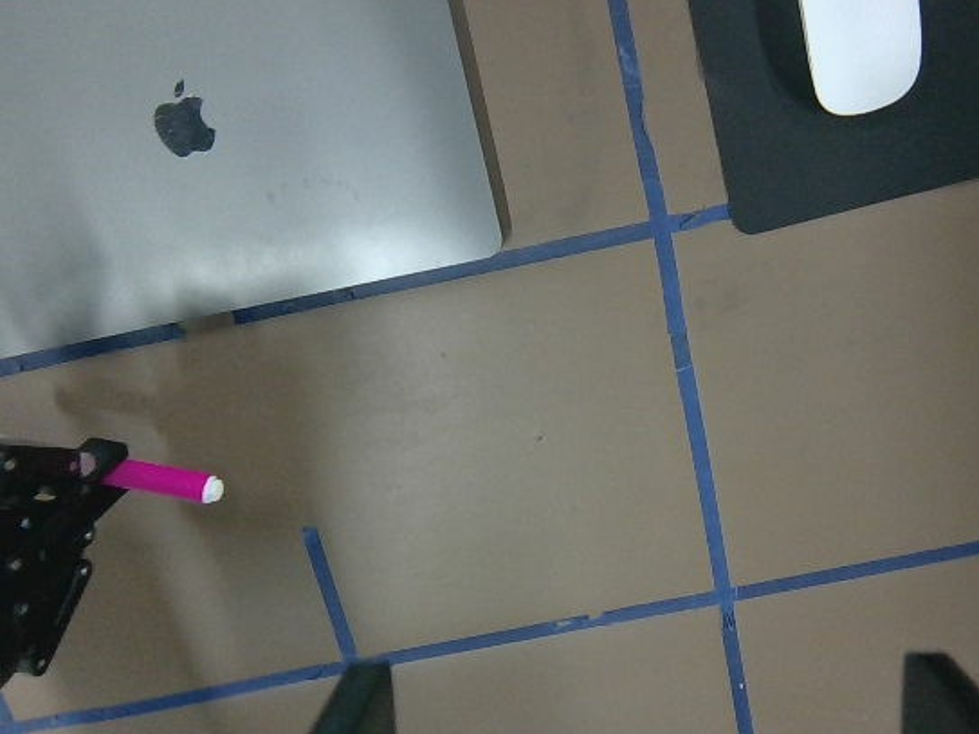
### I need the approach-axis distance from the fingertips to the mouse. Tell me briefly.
Looks like 27.8 cm.

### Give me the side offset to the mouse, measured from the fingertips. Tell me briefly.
Best guess: 11.4 cm to the right.

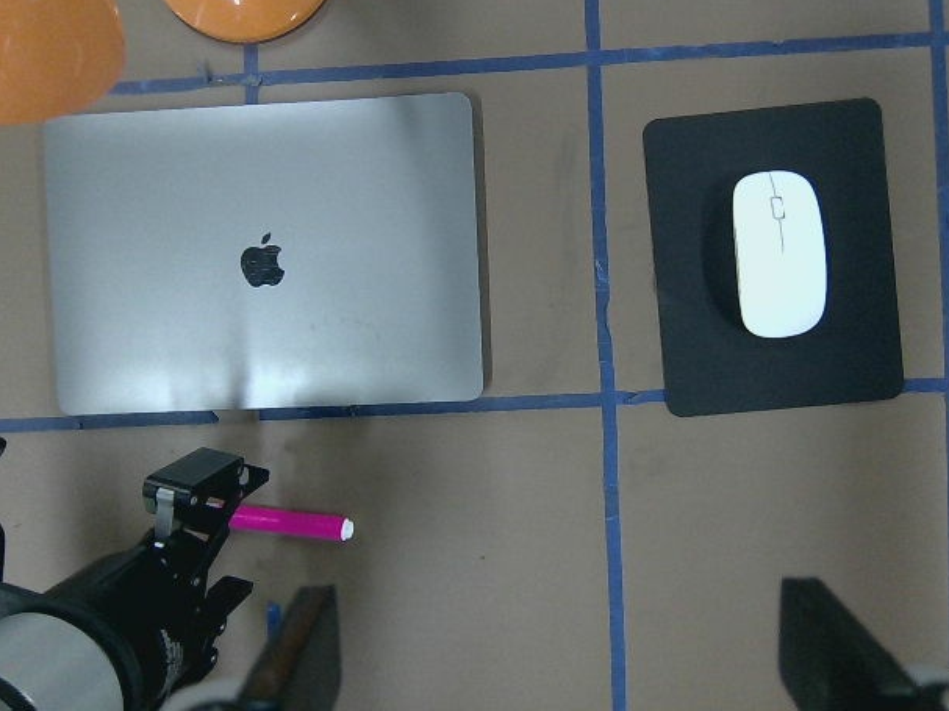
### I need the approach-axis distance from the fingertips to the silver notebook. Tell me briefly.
Looks like 35.0 cm.

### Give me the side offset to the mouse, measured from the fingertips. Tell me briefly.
Best guess: 17.0 cm to the right.

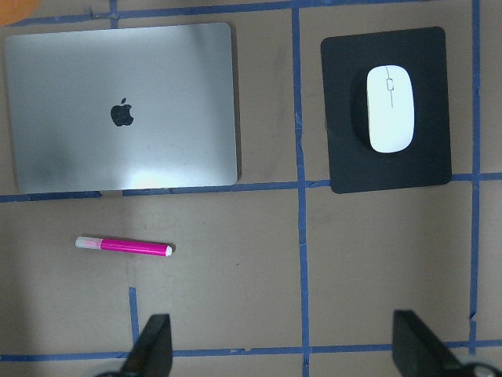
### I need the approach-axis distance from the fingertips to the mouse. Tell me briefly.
Looks like 31.9 cm.

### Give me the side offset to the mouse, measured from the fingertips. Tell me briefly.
Best guess: 15.8 cm to the right.

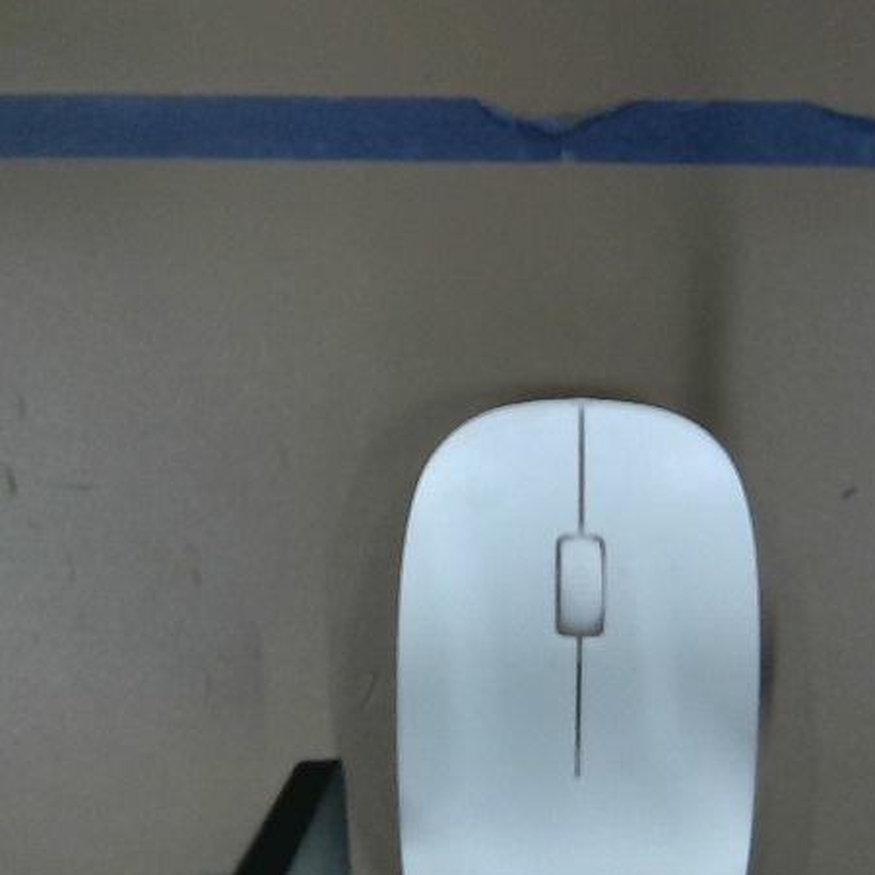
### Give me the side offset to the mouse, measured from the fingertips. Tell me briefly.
Best guess: 0.7 cm to the left.

